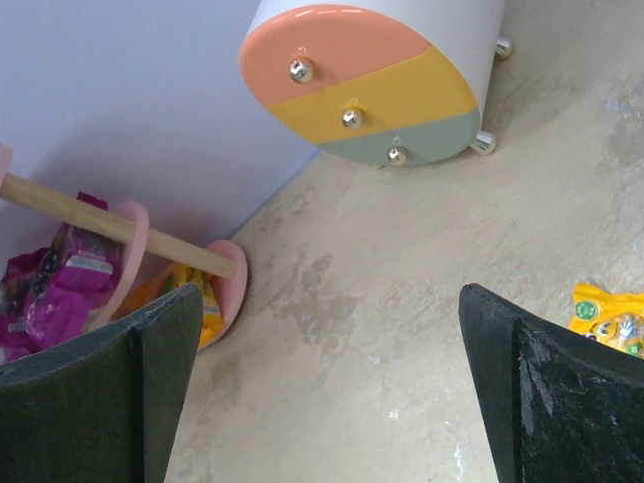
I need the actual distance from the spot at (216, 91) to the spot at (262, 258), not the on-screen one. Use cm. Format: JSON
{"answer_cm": 25.6}
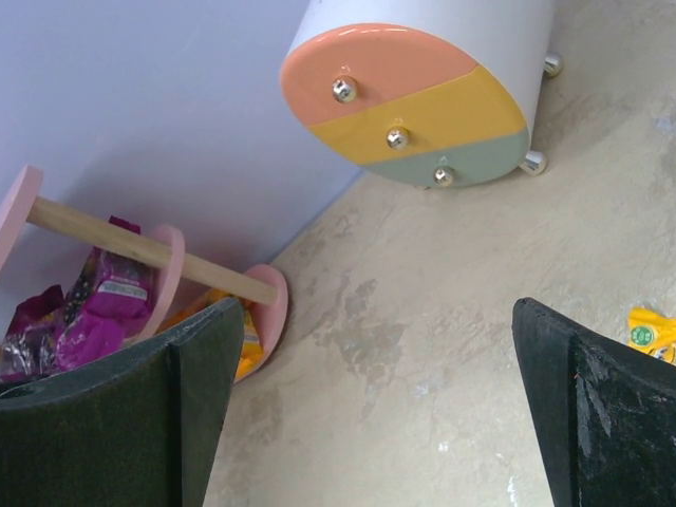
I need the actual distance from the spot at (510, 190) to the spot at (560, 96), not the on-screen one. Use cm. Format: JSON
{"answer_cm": 11.7}
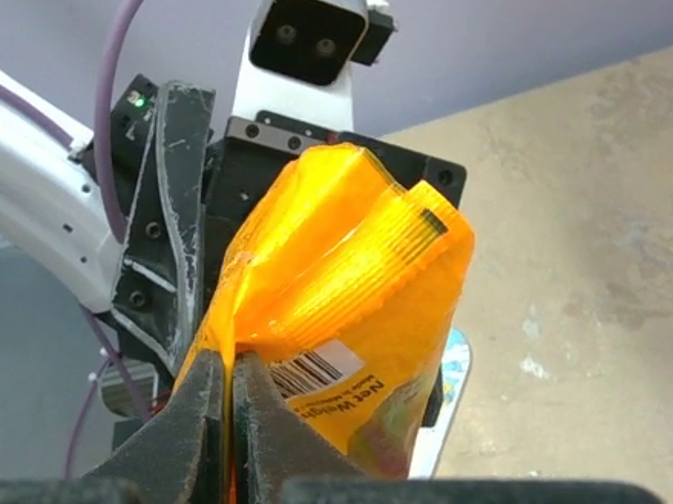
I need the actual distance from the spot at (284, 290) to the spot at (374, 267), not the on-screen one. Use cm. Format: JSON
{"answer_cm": 1.9}
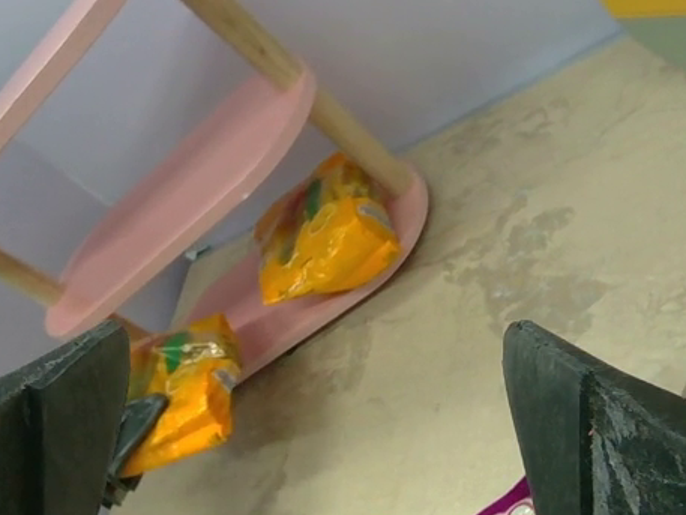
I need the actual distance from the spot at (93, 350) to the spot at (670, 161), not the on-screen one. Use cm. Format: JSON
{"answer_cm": 48.7}
